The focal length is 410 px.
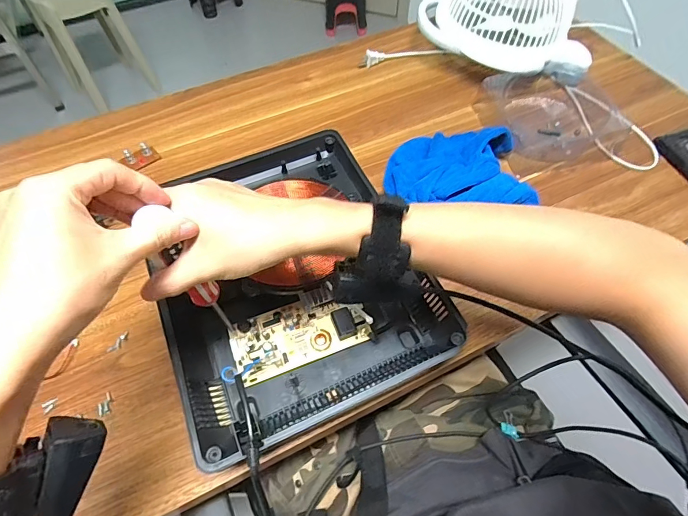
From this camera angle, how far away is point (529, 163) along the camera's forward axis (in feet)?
1.981

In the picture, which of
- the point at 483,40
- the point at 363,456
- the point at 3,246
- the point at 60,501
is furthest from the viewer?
the point at 483,40

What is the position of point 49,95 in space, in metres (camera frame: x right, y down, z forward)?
(-1.319, -0.729, 1.826)

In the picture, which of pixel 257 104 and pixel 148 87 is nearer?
pixel 257 104

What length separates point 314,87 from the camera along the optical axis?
70.7 centimetres

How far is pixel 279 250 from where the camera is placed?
11.31 inches

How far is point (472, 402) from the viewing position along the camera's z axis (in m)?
0.554

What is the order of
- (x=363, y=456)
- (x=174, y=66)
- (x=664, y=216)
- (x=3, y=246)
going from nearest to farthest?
(x=3, y=246) → (x=363, y=456) → (x=664, y=216) → (x=174, y=66)

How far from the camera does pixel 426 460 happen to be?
470 millimetres

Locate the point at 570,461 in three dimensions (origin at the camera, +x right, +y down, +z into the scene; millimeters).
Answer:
(254, 228, 457)

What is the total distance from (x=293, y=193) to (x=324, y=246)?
22.2 cm

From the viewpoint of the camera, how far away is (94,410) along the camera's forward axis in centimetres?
41.7

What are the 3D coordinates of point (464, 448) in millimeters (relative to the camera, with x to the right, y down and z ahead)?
(149, 236, 505)

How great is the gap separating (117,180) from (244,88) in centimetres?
50.7

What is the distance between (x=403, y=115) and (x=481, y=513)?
0.553 m

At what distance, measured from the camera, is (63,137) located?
0.649 metres

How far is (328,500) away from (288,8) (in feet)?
8.310

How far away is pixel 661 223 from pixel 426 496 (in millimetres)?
475

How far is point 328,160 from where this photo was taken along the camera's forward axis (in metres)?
0.560

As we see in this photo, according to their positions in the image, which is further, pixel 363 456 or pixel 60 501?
pixel 363 456

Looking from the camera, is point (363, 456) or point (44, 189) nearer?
point (44, 189)

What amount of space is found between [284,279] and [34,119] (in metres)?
2.069

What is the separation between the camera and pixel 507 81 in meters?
0.629
